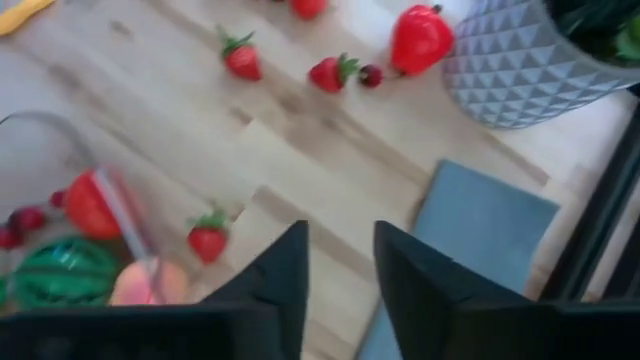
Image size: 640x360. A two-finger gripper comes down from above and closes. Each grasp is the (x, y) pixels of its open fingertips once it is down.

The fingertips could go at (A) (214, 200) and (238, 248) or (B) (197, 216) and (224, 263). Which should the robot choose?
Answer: B

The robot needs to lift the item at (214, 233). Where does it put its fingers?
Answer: [[183, 252], [238, 228]]

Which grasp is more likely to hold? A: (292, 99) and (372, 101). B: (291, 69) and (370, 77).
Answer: B

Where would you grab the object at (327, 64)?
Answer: [[327, 55], [340, 103]]

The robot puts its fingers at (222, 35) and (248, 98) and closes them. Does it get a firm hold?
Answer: Yes

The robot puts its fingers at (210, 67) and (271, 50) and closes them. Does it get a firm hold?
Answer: Yes

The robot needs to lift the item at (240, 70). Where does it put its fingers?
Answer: [[215, 69], [268, 58]]

